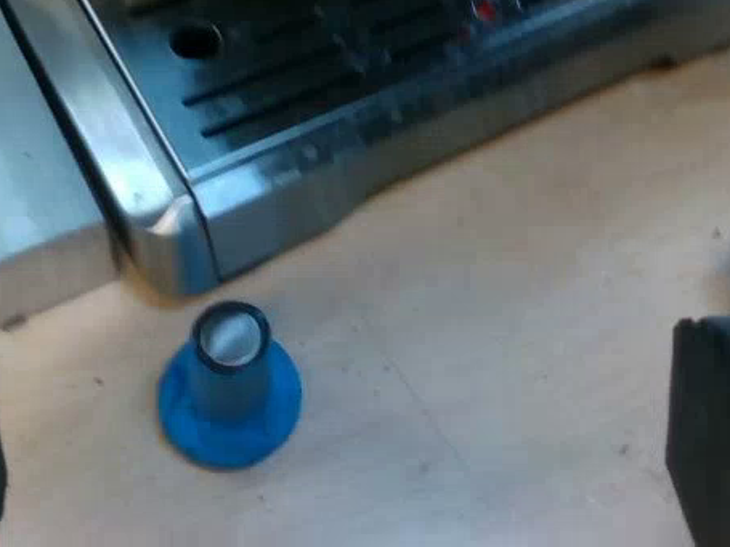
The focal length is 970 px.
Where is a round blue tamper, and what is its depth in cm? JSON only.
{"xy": [230, 385], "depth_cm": 29.2}
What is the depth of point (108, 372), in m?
0.349
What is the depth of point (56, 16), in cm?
36.2
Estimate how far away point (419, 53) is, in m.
0.364
